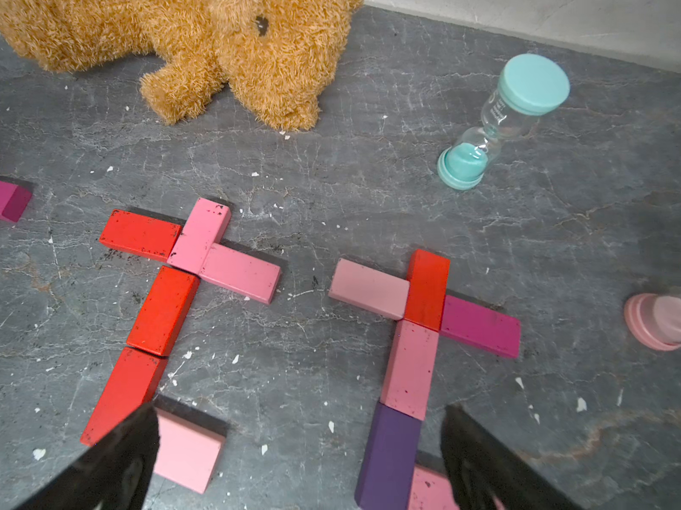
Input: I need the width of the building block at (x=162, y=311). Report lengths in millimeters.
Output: 33 millimeters.
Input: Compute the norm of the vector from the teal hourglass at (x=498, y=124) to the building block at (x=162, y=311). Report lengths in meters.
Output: 0.288 meters.
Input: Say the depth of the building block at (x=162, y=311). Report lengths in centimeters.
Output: 21.8 centimeters.
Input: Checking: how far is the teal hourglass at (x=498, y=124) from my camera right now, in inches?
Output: 8.5 inches.
